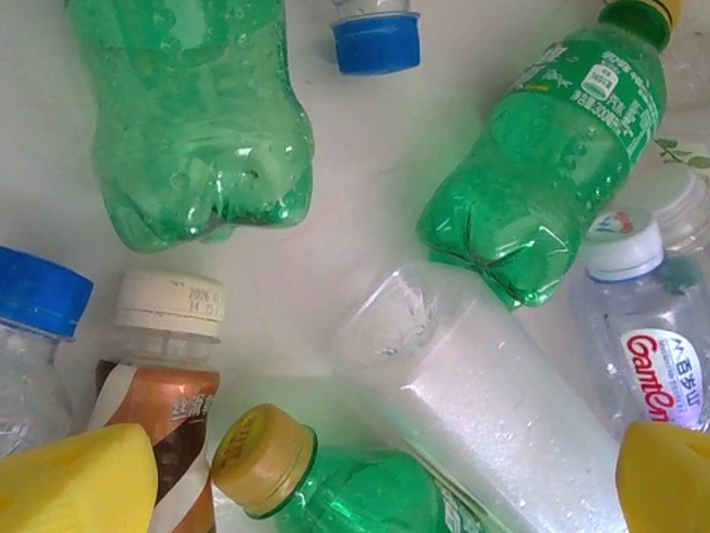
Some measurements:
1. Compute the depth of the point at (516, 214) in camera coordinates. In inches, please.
It's roughly 8.0 in from the lens.
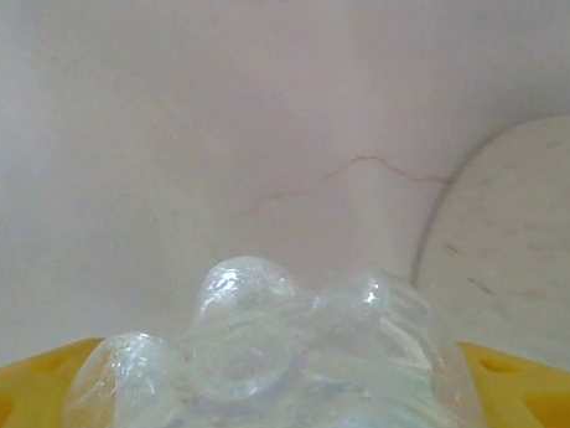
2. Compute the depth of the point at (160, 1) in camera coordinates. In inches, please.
It's roughly 7.5 in from the lens.
